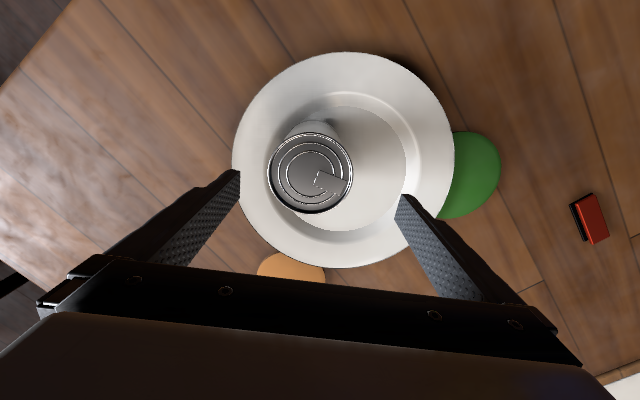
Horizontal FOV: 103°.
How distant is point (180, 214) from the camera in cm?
12.3

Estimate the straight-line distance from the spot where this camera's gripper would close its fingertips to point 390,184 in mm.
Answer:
143

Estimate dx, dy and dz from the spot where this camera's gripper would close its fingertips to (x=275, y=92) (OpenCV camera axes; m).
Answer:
(-0.047, -0.109, 0.059)

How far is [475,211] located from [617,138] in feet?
0.577

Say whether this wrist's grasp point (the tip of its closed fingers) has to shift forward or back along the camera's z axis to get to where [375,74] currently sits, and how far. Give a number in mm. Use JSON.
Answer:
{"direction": "forward", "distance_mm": 54}

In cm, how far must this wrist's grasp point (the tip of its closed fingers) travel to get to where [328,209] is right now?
1.4

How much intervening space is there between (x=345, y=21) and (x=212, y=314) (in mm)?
291

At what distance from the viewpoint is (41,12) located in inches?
34.42

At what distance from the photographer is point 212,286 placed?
0.230 feet

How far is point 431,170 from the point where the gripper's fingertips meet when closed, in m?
0.164

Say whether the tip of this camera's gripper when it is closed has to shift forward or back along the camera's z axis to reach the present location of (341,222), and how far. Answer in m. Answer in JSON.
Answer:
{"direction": "forward", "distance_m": 0.131}

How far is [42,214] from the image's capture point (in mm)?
337

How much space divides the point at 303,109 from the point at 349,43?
8.1cm

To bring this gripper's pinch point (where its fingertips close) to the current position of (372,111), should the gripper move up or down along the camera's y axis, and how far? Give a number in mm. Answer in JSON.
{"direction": "up", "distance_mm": 95}

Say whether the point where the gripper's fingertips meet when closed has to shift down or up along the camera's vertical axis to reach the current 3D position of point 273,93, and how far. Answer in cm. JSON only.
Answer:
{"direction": "up", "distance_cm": 10.8}

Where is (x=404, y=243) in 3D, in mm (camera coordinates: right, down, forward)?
(111, 57, 337)

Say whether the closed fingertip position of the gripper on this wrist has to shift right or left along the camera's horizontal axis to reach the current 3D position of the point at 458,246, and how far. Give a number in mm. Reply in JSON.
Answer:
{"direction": "right", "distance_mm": 73}

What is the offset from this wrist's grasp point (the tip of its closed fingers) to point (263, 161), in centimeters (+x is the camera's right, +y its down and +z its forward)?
(-6.6, -4.1, 8.9)

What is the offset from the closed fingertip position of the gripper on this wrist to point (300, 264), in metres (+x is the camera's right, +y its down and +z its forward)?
(-0.027, 0.094, 0.151)

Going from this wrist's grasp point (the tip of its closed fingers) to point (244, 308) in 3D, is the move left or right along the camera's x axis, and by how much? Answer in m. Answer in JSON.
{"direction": "left", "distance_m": 0.019}
